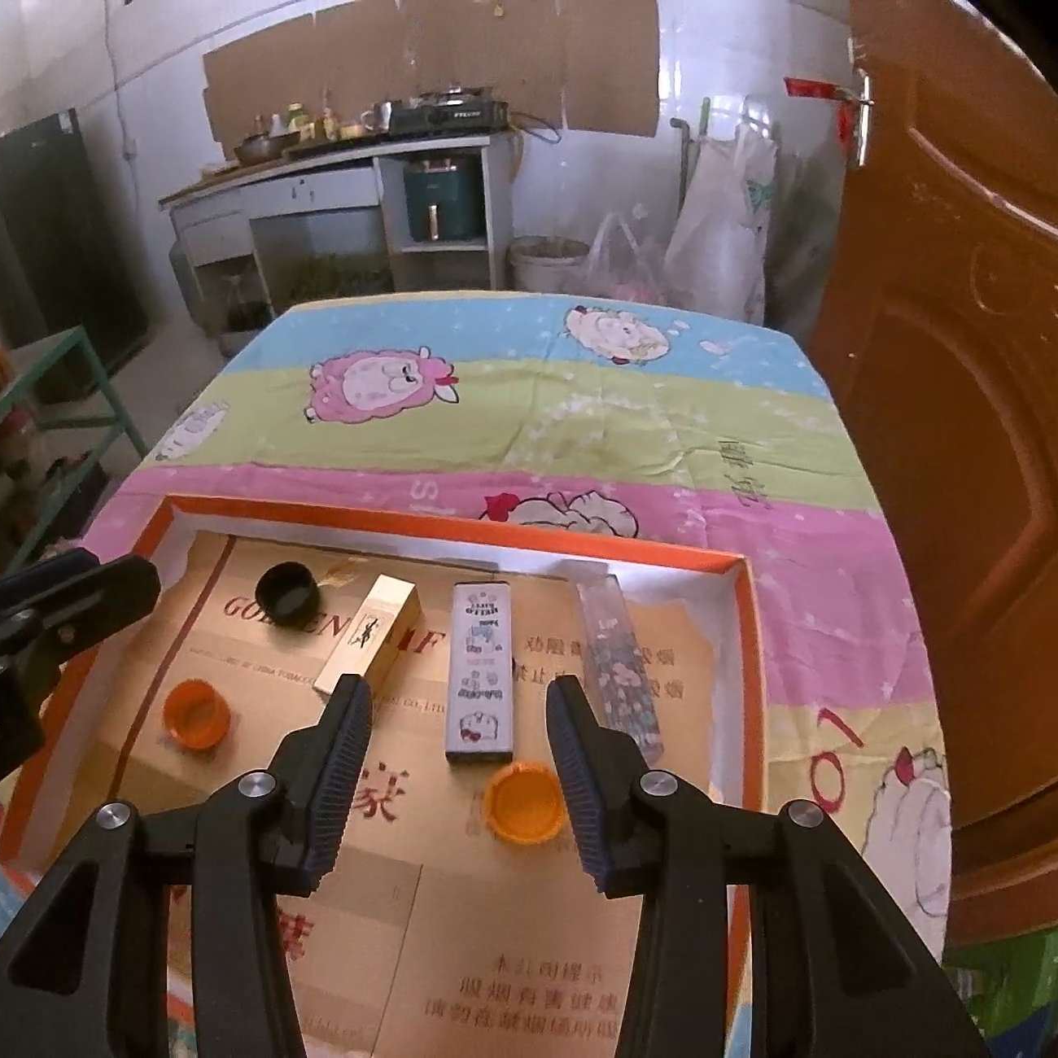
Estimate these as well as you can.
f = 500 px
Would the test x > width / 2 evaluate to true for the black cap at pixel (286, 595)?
no
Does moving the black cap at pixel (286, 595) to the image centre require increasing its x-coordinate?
yes
